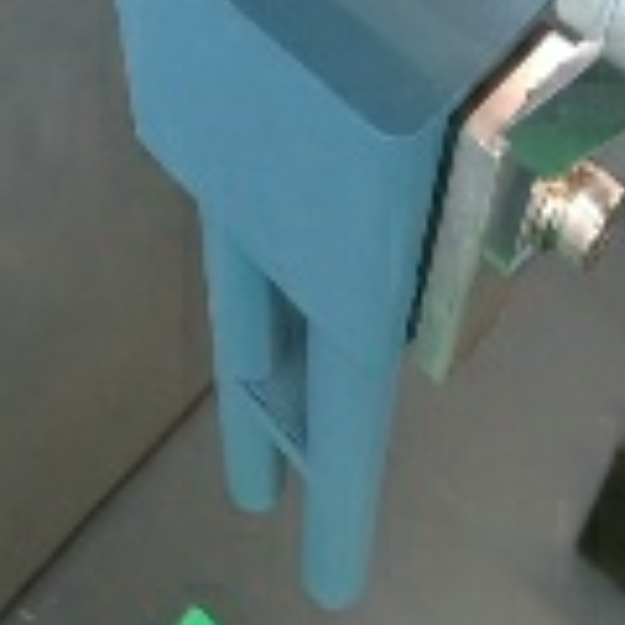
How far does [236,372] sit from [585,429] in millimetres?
356

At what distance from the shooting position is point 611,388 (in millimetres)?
526

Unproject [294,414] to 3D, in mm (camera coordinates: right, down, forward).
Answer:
(-5, 19, 203)

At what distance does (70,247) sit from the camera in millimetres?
449

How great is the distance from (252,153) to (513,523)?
36.5cm

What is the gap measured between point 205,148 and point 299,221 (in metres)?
0.024

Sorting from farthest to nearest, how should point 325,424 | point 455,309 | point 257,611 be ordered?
point 257,611 > point 325,424 > point 455,309

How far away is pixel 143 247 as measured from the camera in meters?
0.477

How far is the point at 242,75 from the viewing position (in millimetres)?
140

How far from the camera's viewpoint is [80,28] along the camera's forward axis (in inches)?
18.02

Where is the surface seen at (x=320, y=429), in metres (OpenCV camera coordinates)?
(0.001, 0.019, 0.180)

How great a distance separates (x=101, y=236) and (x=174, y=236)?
0.155ft

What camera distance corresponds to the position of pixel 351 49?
0.428 feet

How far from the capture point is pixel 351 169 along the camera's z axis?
13.1 cm

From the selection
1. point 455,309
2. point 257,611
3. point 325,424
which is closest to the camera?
point 455,309

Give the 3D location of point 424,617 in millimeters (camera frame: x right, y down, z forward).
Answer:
(59, 122, 438)

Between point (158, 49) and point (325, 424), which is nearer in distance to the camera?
point (158, 49)

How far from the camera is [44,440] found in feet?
1.432

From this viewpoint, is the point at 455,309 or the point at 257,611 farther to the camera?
the point at 257,611

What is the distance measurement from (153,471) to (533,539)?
0.220m

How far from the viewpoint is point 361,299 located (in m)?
0.144

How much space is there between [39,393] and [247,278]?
0.285 metres
